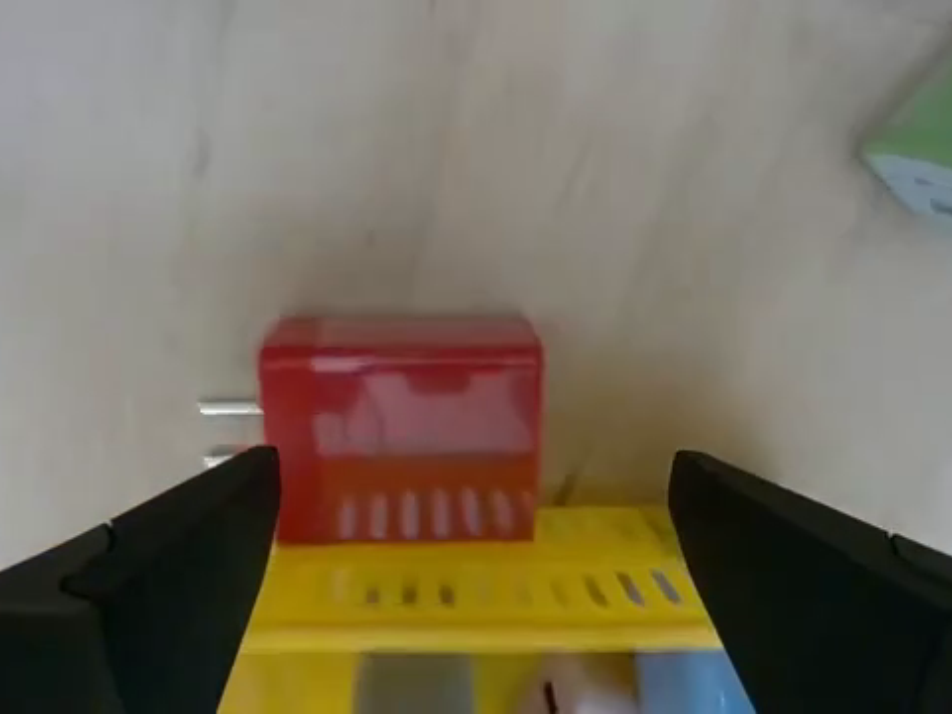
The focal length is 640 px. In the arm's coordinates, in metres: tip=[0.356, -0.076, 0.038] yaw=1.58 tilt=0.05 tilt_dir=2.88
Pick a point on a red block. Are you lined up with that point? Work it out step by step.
Red block: pixel (401, 429)
Going straight down, the gripper lands at: (462, 430)
Error right in the picture ~ -0.013 m
Error up in the picture ~ 0.001 m
Picture right, in the arm's axes = (cos(yaw), sin(yaw)) = (cos(1.58), sin(1.58)) = (-0.009, 1.000)
Picture up, in the arm's axes = (-sin(yaw), cos(yaw)) = (-1.000, -0.009)
Move = error right * picture right + error up * picture up = -0.013 * (-0.009, 1.000) + 0.001 * (-1.000, -0.009) = (-0.001, -0.013) m
Goal = tip + move = (0.356, -0.076) + (-0.001, -0.013) = (0.355, -0.089) m
Distance to move = sqrt((-0.001)**2 + (-0.013)**2) = 0.013 m
Lined up (within 0.02 m)? 0.013 < 0.02, so yes
